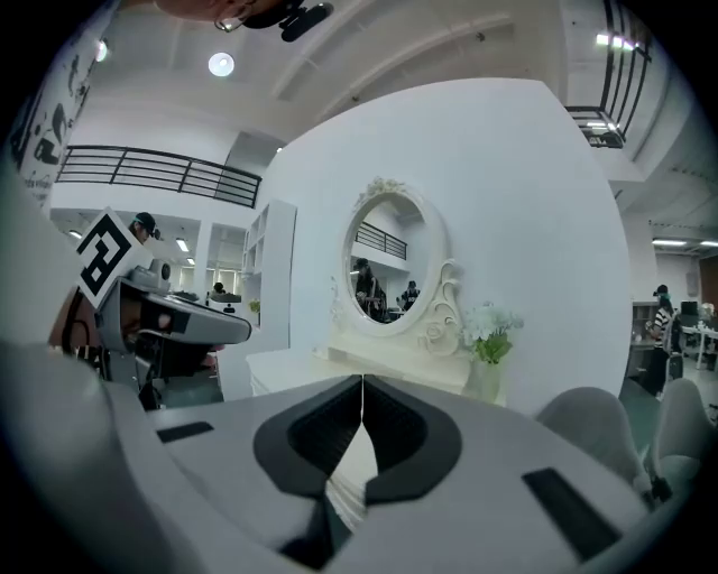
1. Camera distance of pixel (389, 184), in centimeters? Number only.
65.8
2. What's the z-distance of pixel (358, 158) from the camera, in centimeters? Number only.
87.1
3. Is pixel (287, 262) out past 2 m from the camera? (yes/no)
No
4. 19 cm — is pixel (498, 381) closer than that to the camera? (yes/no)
No
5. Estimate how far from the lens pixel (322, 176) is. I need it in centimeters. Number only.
112.7
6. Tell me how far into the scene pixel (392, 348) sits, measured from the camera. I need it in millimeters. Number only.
629
